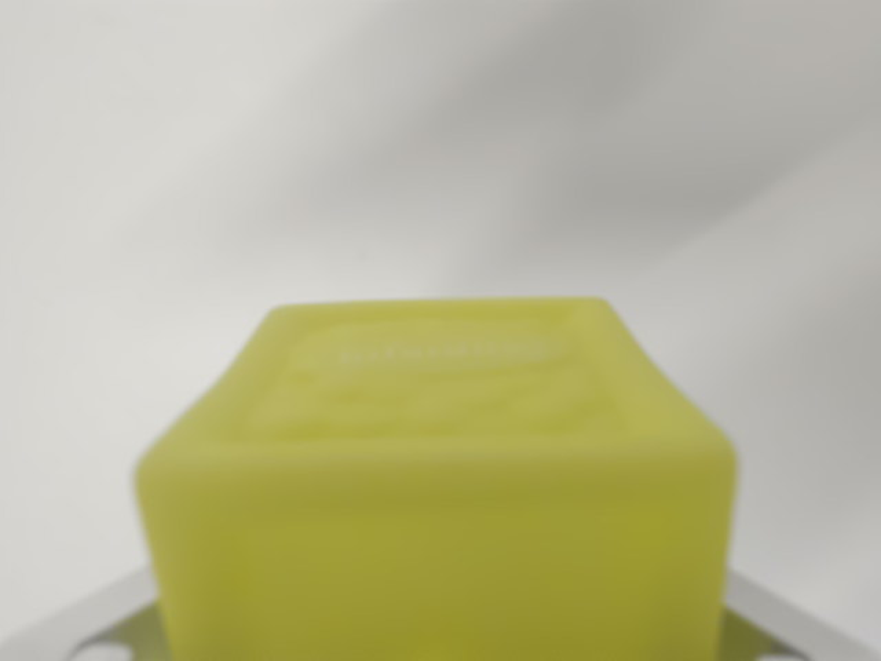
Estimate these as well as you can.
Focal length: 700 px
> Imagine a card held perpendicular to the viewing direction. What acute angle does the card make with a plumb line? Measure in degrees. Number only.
73
